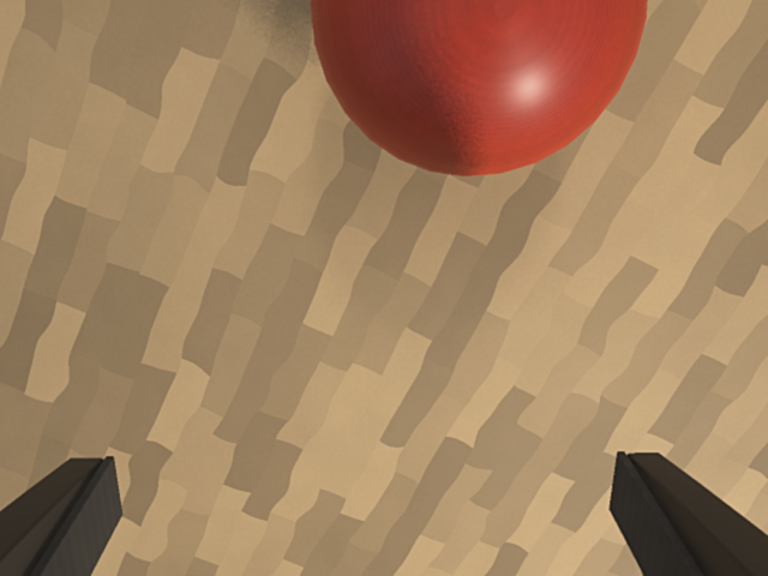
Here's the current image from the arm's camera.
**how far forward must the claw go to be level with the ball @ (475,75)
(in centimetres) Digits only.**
0.6

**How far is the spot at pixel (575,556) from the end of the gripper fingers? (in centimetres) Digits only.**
11.6

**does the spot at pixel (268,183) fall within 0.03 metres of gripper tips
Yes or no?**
No

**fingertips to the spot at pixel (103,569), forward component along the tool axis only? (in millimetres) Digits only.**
65

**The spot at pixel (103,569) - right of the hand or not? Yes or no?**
No

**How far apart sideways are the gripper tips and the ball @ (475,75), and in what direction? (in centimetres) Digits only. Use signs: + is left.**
-1.6

